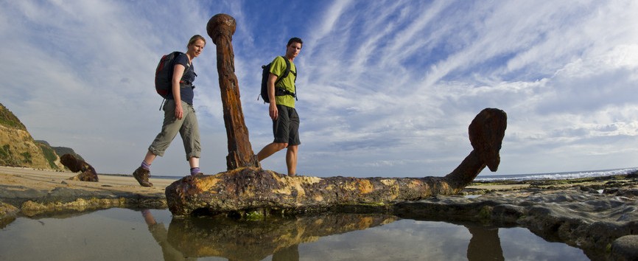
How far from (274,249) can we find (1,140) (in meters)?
19.1

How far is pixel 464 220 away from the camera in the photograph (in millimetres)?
2740

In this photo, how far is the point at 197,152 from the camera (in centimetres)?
436

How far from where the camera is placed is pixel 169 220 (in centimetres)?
258

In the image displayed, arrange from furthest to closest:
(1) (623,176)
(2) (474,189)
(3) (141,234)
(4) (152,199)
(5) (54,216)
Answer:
(1) (623,176), (2) (474,189), (4) (152,199), (5) (54,216), (3) (141,234)

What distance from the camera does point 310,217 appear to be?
9.55ft

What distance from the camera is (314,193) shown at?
3.15 meters

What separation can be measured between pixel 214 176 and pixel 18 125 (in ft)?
64.9

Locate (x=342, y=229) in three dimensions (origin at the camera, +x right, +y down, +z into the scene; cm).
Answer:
(16, 67, 231)

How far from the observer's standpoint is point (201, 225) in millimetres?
2396

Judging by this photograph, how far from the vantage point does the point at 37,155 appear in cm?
1653

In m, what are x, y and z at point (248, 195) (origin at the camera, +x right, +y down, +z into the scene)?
(-0.56, 0.52, 2.73)

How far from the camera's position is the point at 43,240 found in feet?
5.80

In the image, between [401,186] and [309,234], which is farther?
[401,186]

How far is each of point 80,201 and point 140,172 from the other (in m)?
1.14

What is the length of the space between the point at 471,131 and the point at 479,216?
1.87 m

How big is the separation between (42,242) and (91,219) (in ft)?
2.78

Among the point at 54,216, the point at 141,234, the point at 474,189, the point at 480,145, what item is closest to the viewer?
the point at 141,234

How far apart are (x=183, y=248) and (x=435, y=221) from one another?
1868 millimetres

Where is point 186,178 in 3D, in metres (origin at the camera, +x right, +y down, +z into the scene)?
(-1.01, 0.37, 2.60)

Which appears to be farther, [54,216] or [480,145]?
[480,145]

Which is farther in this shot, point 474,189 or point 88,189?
point 474,189

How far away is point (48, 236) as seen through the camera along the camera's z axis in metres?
1.88
